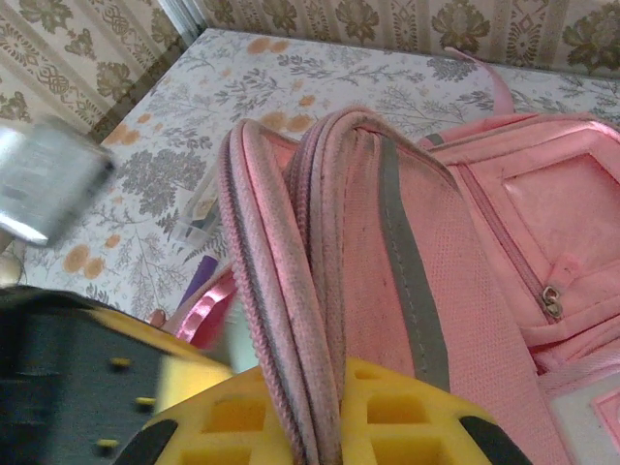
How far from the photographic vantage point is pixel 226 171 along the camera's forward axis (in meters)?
0.076

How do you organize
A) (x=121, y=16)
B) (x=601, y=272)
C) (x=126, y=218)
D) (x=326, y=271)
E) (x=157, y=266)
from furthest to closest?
(x=121, y=16), (x=126, y=218), (x=157, y=266), (x=601, y=272), (x=326, y=271)

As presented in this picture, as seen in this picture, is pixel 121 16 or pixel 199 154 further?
pixel 121 16

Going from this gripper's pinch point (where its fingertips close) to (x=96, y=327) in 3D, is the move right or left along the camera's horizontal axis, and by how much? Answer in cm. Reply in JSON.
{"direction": "left", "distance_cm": 7.4}

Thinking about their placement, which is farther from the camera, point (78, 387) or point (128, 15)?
point (128, 15)

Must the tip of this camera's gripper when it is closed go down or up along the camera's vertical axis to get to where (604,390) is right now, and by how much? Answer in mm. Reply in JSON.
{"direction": "down", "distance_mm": 61}

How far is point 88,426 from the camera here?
0.411ft

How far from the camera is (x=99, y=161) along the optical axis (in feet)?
0.452

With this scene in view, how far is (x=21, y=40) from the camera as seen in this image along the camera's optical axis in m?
0.531

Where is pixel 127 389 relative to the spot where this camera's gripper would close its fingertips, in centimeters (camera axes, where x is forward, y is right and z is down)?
(3.6, -6.5, 1.9)

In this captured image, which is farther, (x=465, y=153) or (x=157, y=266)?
(x=157, y=266)

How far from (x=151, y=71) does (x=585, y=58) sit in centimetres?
66.7

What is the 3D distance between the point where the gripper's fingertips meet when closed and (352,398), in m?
0.025

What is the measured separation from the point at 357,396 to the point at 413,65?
0.469 meters

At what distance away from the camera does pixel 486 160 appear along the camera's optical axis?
301 mm

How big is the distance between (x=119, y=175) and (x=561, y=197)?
0.535 m

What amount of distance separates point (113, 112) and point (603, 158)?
707 millimetres

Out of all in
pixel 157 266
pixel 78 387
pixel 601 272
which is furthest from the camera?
pixel 157 266

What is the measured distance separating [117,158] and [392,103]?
0.406 meters

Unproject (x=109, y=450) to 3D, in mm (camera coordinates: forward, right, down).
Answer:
(127, -69, 74)

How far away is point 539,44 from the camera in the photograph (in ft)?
1.307

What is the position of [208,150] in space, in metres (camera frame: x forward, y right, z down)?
(0.504, -0.139, -0.109)

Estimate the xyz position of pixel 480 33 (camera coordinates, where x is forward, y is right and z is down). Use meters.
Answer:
(0.426, 0.190, -0.226)

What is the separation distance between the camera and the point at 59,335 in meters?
0.124

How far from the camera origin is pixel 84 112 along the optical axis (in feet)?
2.063

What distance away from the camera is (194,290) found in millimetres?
391

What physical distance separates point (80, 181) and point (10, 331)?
53mm
